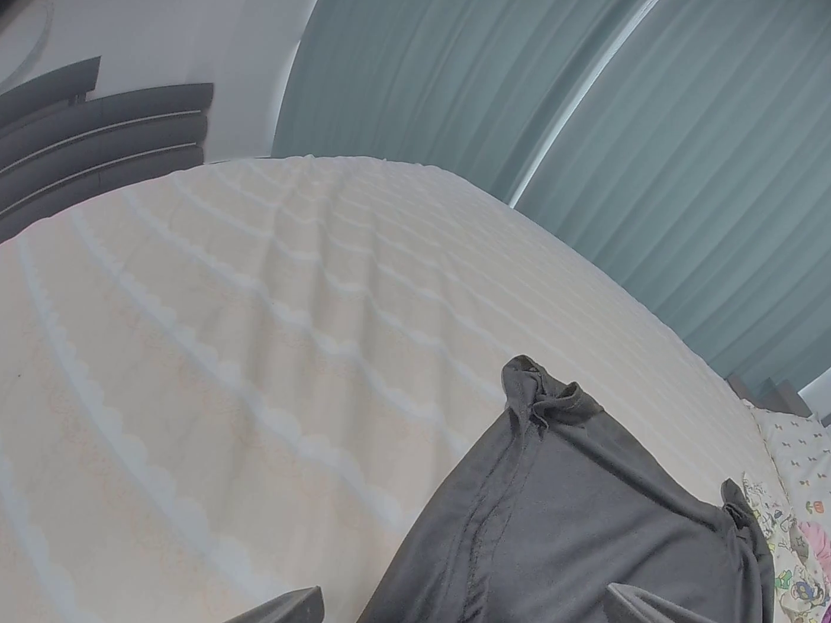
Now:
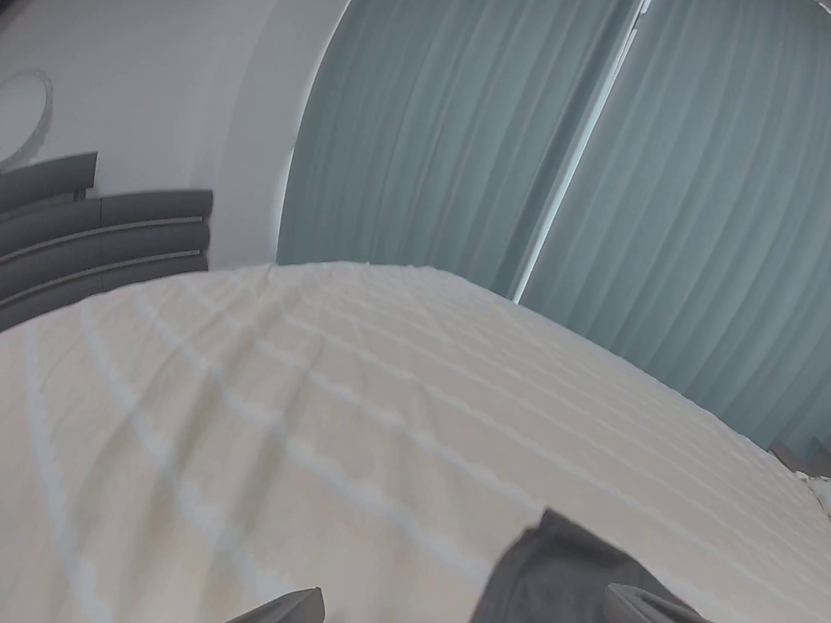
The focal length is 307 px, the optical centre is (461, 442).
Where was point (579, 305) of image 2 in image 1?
[570, 218]
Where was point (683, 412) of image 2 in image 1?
[644, 318]
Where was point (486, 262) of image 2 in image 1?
[486, 168]
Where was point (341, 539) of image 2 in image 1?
[420, 307]
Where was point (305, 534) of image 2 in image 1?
[402, 302]
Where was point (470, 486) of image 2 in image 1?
[481, 302]
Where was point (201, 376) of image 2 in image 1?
[309, 227]
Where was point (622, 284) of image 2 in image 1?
[613, 204]
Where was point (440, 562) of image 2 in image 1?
[468, 325]
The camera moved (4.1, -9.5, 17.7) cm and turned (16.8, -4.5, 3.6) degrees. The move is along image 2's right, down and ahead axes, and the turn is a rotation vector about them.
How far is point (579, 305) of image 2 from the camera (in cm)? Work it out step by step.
Match in image 1: (570, 218)
Lens distortion: too large to triangulate
Estimated depth ≈ 117.9 cm
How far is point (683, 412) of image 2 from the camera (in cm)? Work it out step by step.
Match in image 1: (644, 318)
Lens distortion: too large to triangulate
Estimated depth ≈ 68.4 cm
